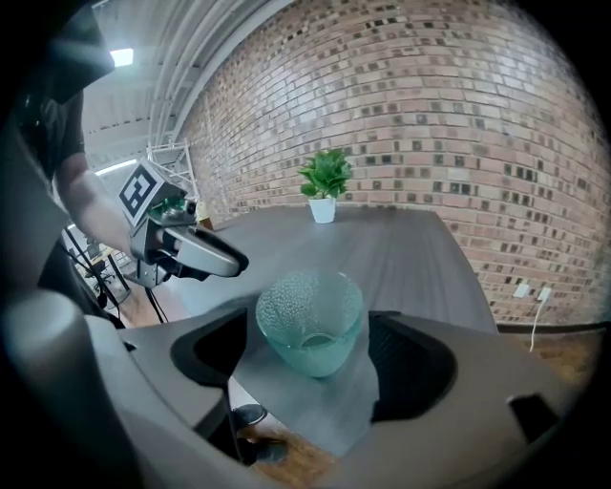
Operator: In this picture, how far from the camera is pixel [231, 273]? Tell me briefly.
Robot: Along the camera's viewing axis, pixel [231, 273] is 16.8 centimeters out.
Operator: How far away does pixel [359, 167] sit from the point where this was shot? Tell me briefly.
Robot: In camera coordinates, pixel [359, 167] has a depth of 65.8 centimeters.
Operator: Is pixel [184, 280] nearer the camera than pixel [385, 290] is? True or false?
Robot: False.
